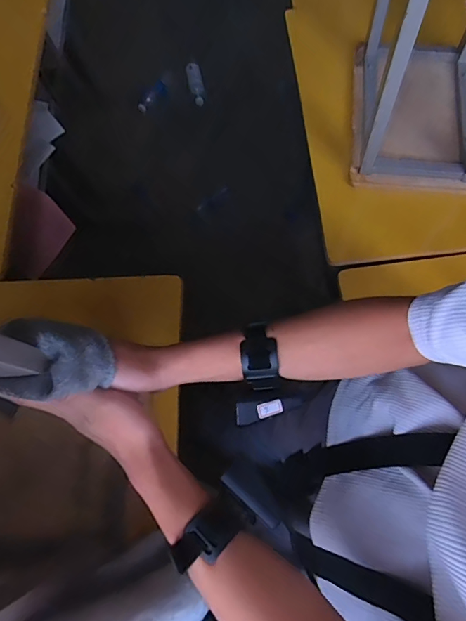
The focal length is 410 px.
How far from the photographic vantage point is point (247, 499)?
38.5 centimetres

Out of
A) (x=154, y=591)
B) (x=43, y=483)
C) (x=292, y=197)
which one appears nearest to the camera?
(x=154, y=591)

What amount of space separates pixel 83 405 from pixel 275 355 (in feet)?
0.56

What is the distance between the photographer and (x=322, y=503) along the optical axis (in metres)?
0.47

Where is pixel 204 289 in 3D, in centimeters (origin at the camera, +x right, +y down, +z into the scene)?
(-8.2, -7.8, 151.7)

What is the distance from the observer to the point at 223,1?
157.6cm

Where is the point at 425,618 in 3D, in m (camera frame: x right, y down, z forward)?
(0.176, 0.276, 0.360)

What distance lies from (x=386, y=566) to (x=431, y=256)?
0.47 metres

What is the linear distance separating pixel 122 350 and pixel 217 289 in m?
1.17

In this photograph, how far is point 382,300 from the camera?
406mm

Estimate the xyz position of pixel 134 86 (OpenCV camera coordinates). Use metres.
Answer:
(-0.373, -0.906, 1.701)

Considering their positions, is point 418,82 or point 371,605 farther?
point 418,82

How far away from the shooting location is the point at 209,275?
5.128 ft

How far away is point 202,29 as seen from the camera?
164.2 centimetres

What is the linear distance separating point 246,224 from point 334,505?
1.25m

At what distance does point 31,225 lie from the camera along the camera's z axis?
2.974 feet

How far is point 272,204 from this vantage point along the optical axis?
63.23 inches

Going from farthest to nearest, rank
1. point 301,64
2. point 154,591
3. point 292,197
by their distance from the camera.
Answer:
point 292,197
point 301,64
point 154,591

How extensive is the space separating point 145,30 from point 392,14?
1336 mm

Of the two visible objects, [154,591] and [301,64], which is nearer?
[154,591]

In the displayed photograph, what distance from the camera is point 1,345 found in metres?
0.31

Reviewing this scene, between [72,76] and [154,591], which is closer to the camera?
[154,591]

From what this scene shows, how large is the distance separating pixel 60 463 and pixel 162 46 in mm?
1657
